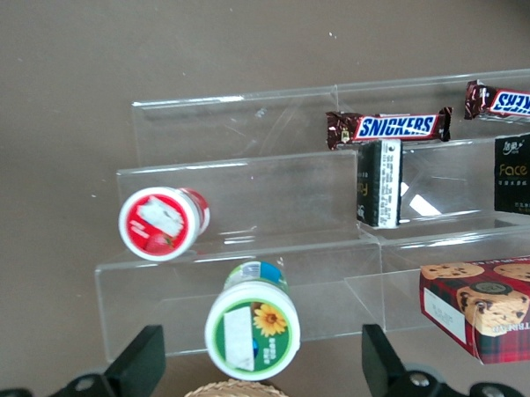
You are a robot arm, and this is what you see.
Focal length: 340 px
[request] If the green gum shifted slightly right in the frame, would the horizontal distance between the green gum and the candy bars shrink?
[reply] yes
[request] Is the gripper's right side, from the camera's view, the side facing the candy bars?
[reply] yes
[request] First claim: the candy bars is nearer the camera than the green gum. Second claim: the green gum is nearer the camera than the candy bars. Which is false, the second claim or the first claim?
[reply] the first claim
